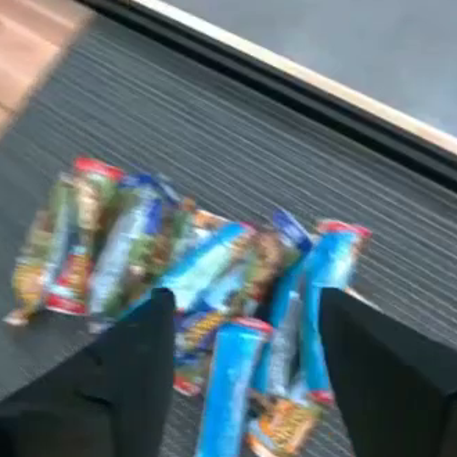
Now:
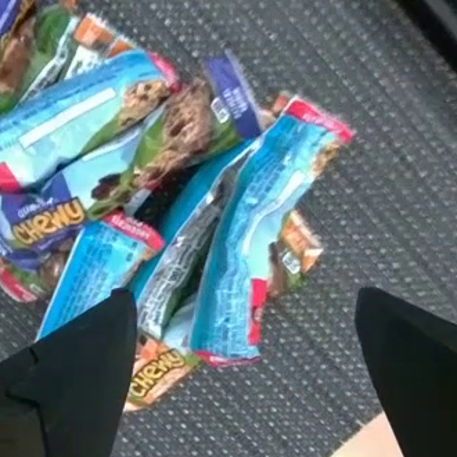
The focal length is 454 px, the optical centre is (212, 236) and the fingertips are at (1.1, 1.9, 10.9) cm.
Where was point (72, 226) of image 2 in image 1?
[215, 327]
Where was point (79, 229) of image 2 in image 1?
[218, 330]
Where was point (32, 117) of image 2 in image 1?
[180, 272]
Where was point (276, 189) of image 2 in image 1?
[329, 275]
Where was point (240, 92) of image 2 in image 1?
[294, 226]
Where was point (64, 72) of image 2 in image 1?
[192, 244]
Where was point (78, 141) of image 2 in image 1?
[208, 278]
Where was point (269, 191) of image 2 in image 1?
[325, 277]
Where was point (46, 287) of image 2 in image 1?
[205, 377]
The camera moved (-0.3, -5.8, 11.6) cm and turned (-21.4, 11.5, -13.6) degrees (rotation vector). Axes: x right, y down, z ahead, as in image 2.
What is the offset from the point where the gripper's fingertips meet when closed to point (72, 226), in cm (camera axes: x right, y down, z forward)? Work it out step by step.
Match in image 1: (215, 327)
Lens distortion: small
With the camera's turn undone = (215, 327) rotated by (21.4, -11.5, 13.6) degrees = (121, 143)
Shift in y = 143 - 226 = -83 px
Pixels from centre = 143 - 236 = -93 px
Depth = (focal length * move down - pixels from centre * move ahead) / shift = (454 * (-5.8) - (-93) * 11.6) / (-83) = (-2633.2 - (-1078.8)) / (-83) = -1554.4 / (-83) = 18.7 cm
Right of the camera = (x - centre x) * depth / focal length = (72 - 212) * 18.7 / 454 = -5.8 cm
Down from the camera = (y - centre y) * depth / focal length = (226 - 236) * 18.7 / 454 = -0.4 cm
Offset = (right, down, depth) - fingertips = (-5.8, -0.4, 18.7) - (1.1, 1.9, 10.9) = (-6.9, -2.3, 7.8) cm
If I closed now, would that point be between the fingertips? no
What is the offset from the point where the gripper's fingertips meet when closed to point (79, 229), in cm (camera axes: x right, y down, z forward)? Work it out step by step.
Match in image 1: (218, 330)
Lens distortion: small
With the camera's turn undone = (218, 330) rotated by (21.4, -11.5, 13.6) degrees = (124, 147)
Shift in y = 147 - 229 = -82 px
Pixels from centre = 147 - 236 = -89 px
Depth = (focal length * move down - pixels from centre * move ahead) / shift = (454 * (-5.8) - (-89) * 11.6) / (-82) = (-2633.2 - (-1032.4)) / (-82) = -1600.8 / (-82) = 19.5 cm
Right of the camera = (x - centre x) * depth / focal length = (79 - 212) * 19.5 / 454 = -5.7 cm
Down from the camera = (y - centre y) * depth / focal length = (229 - 236) * 19.5 / 454 = -0.3 cm
Offset = (right, down, depth) - fingertips = (-5.7, -0.3, 19.5) - (1.1, 1.9, 10.9) = (-6.8, -2.2, 8.6) cm
If I closed now, would that point be between the fingertips? no
